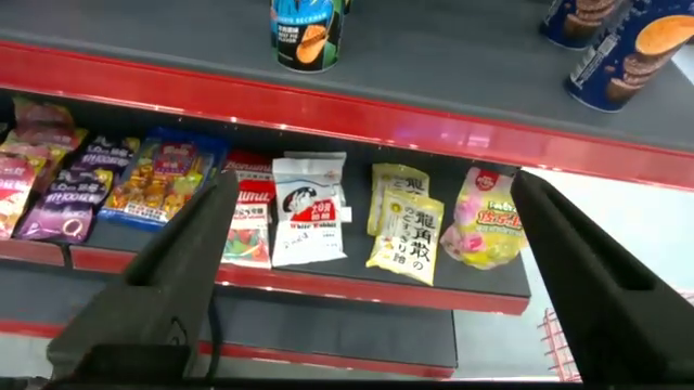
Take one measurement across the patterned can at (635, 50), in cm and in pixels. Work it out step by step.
Real size ~ 6.1 cm
Opposite edges: (610, 26), (656, 70)
Apparent size = sqrt((656 - 610)**2 + (70 - 26)**2) = 64 px
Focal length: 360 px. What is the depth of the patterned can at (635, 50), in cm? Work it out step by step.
Distance = focal length * real size / apparent size = 360 * 6.1 / 64 = 34.3 cm
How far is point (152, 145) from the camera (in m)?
0.738
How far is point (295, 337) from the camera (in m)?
0.970
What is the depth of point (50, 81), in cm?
32.4
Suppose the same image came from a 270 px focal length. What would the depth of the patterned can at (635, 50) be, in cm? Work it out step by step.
Distance = focal length * real size / apparent size = 270 * 6.1 / 64 = 25.7 cm
